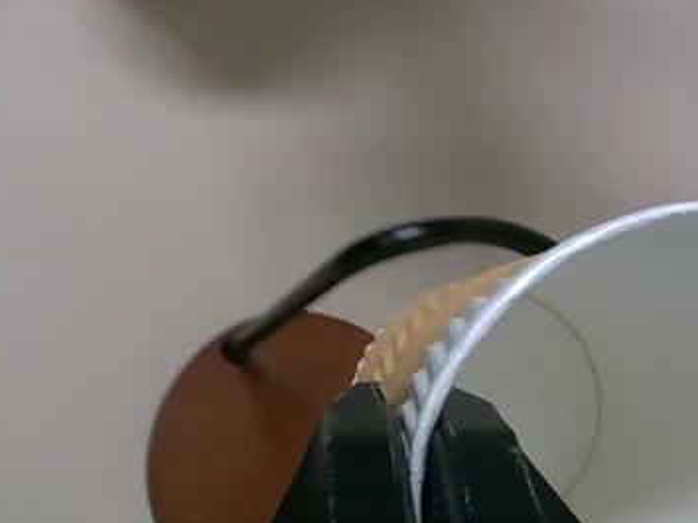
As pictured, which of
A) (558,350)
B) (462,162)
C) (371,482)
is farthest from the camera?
(462,162)

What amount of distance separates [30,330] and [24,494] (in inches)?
2.04

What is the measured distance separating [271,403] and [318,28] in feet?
0.51

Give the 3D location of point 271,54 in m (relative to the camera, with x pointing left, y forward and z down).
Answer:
(0.031, 0.308, -0.081)

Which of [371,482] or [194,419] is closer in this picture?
[371,482]

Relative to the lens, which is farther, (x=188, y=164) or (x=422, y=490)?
(x=188, y=164)

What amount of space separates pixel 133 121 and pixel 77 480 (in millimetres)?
127

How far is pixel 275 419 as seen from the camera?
0.26 metres

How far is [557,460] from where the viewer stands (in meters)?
0.15

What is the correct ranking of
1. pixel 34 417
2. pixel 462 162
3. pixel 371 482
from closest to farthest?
pixel 371 482, pixel 34 417, pixel 462 162

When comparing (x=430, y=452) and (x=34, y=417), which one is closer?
(x=430, y=452)

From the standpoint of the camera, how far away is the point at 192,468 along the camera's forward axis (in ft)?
0.81

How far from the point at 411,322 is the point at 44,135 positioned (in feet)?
0.67

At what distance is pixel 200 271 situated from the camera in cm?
27.2

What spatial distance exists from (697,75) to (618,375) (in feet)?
1.01

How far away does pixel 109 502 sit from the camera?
24.0 centimetres

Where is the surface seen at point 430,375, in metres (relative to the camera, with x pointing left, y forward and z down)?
(-0.008, 0.080, 0.012)

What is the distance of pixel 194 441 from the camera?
0.820 feet

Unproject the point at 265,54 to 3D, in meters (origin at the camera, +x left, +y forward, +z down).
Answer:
(0.033, 0.307, -0.081)

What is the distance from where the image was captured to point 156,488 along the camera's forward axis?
242 millimetres

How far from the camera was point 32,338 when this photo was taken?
24.6 cm

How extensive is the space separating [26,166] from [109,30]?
0.06 meters

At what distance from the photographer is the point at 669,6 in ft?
1.34
